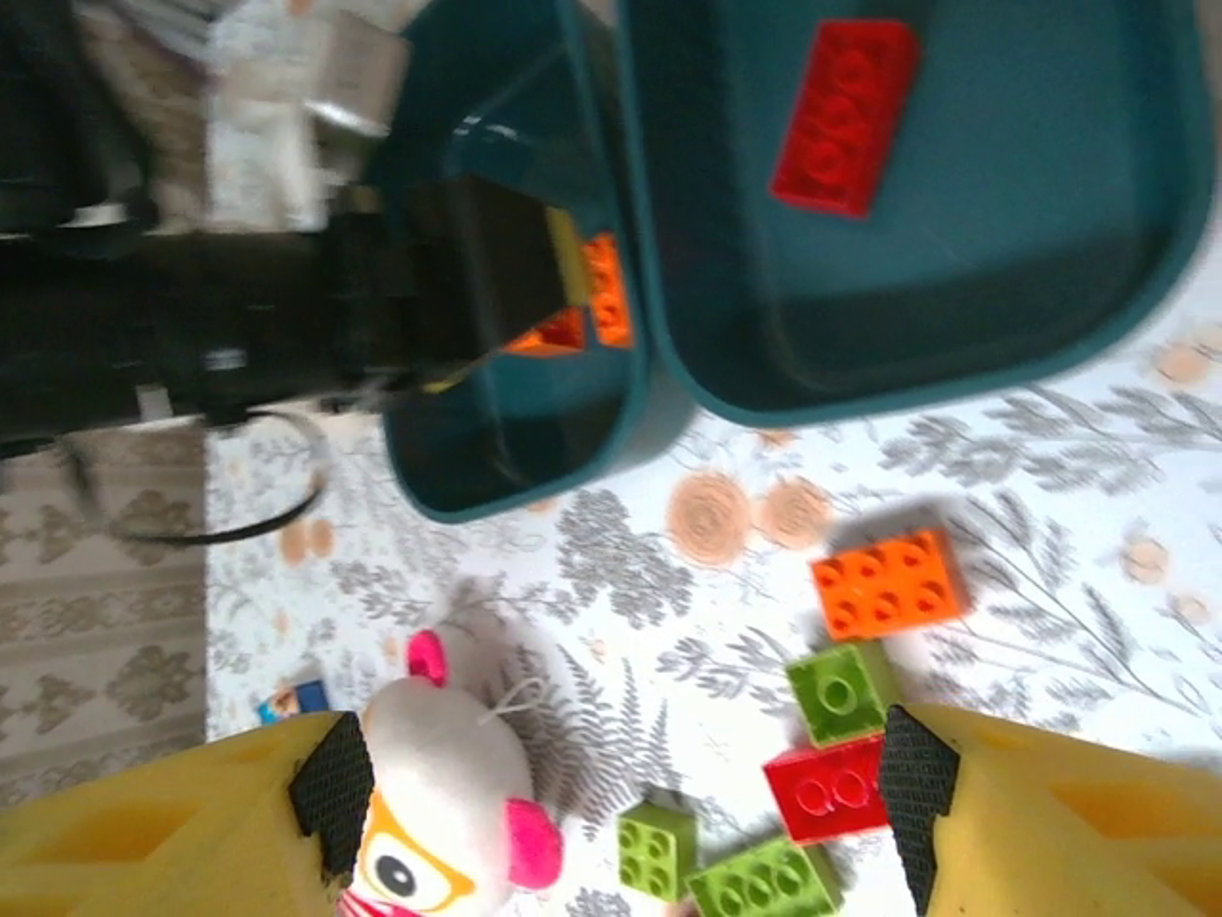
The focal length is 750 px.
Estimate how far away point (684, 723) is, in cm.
34.2
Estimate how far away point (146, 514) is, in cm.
66.8
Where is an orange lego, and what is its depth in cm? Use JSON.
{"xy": [898, 583], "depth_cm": 26.4}
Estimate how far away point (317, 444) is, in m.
0.530
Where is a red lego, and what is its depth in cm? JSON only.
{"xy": [863, 62], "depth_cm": 26.4}
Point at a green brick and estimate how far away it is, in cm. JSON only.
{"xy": [655, 835], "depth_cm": 32.8}
